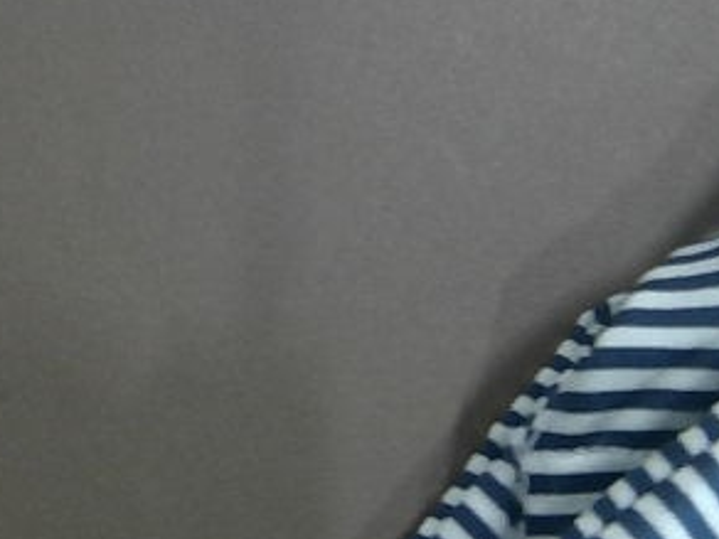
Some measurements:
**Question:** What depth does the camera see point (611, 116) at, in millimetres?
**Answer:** 199mm

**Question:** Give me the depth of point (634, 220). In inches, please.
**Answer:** 7.9in

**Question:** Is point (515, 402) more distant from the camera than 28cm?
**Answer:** No

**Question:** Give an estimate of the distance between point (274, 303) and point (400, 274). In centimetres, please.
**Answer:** 2.1cm

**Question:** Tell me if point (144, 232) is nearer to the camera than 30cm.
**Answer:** Yes

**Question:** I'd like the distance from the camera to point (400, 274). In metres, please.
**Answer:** 0.185m

